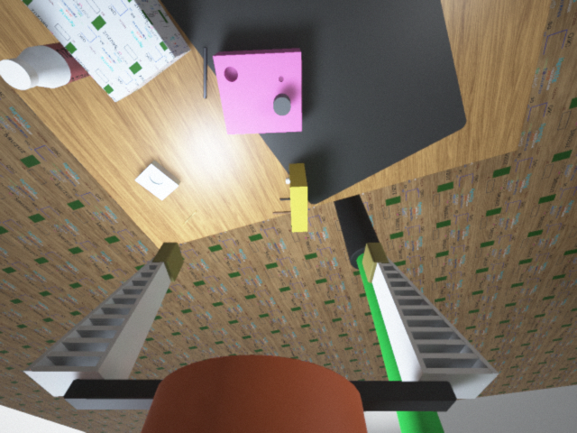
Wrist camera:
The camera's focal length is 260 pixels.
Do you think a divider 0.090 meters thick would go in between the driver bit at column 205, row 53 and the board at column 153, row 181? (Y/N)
Y
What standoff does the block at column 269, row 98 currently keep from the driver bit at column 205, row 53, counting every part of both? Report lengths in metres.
0.017 meters
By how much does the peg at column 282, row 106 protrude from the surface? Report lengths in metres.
0.023 meters
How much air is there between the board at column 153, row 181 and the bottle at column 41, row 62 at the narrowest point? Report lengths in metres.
0.158 meters
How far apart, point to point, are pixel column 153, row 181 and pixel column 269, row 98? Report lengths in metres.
0.295 meters
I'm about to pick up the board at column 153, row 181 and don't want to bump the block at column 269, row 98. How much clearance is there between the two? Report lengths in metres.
0.166 meters
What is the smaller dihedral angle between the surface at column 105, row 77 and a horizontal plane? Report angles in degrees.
0°
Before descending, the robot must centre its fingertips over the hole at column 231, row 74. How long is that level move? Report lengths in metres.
0.076 meters
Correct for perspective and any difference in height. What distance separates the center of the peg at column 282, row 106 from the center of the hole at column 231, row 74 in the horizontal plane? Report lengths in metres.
0.085 meters
